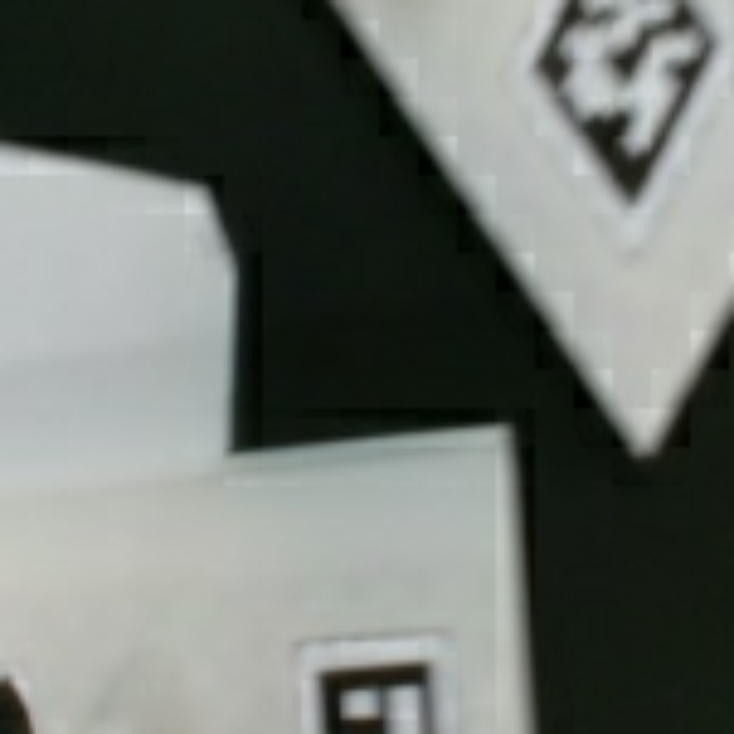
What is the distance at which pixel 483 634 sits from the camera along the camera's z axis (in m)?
0.132

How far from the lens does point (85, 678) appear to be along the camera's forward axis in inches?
5.62

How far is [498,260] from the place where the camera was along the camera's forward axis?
136 mm

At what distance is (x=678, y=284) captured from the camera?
0.125 m

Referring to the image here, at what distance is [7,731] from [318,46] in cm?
8.5

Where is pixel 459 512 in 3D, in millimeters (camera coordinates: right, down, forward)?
(16, 14, 131)

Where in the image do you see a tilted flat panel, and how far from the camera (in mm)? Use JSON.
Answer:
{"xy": [566, 70], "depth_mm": 125}

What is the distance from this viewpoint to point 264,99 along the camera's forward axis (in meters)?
0.140

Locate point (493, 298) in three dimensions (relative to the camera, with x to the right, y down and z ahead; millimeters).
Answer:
(23, -7, 136)

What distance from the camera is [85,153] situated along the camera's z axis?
0.145 m

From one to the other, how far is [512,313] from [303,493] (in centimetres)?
4.1

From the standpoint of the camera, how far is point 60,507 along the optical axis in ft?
0.478

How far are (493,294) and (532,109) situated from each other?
0.066 feet

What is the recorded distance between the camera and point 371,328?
5.52 inches

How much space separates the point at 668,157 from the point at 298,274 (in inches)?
2.55
